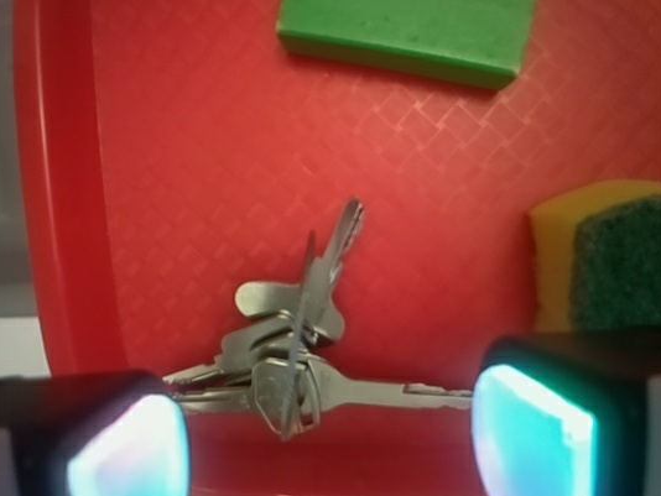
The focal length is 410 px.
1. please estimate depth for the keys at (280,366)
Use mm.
From the lens, the keys at (280,366) is about 124 millimetres away.
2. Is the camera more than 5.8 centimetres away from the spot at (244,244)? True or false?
true
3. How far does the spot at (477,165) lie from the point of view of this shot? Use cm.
Looking through the camera, the spot at (477,165) is about 12.2 centimetres away.
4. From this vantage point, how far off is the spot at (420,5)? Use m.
The z-distance from the camera to the spot at (420,5) is 0.106 metres.
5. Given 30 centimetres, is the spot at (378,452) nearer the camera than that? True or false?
true
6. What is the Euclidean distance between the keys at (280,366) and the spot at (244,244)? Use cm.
distance from the keys at (280,366) to the spot at (244,244) is roughly 4.1 centimetres
